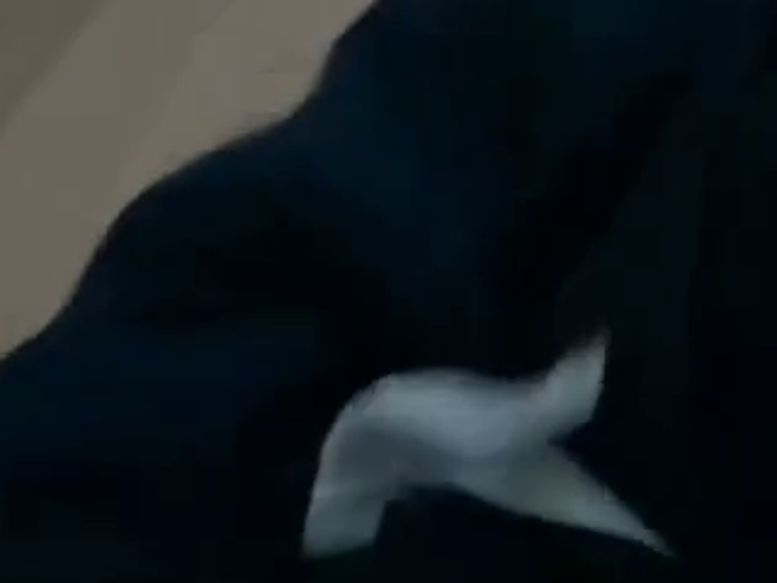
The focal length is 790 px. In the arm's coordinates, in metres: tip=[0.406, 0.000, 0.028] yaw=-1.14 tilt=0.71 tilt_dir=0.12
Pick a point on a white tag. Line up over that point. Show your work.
White tag: at (450, 431)
Where the gripper would land: (431, 538)
Offset right in the picture ≈ -0.001 m
Offset up in the picture ≈ 0.013 m
Picture right, in the arm's axes = (cos(yaw), sin(yaw)) = (cos(-1.14), sin(-1.14)) = (0.418, -0.909)
Picture up, in the arm's axes = (-sin(yaw), cos(yaw)) = (0.909, 0.418)
Move = offset right · picture right + offset up · picture up = -0.001 · (0.418, -0.909) + 0.013 · (0.909, 0.418) = (0.011, 0.006) m
Goal = tip + move = (0.406, 0.000) + (0.011, 0.006) = (0.417, 0.006) m
Distance to move = √(0.011² + 0.006²) = 0.013 m
Lined up before the move (within 0.02 m)? 0.013 < 0.02, so yes
